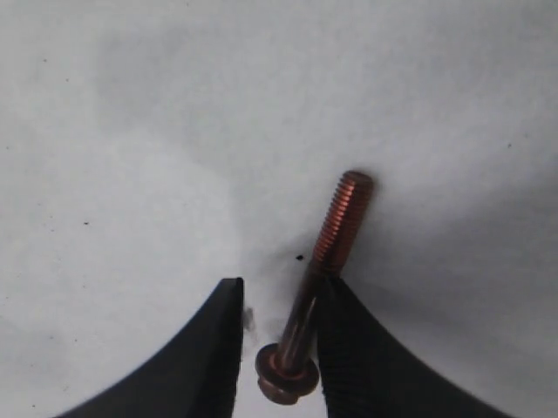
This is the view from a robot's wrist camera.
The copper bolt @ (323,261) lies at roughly 0.120 m from the camera.
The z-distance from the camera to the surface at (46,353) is 0.172 m.
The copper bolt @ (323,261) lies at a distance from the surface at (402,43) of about 0.061 m.
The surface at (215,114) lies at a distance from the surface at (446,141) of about 0.063 m.
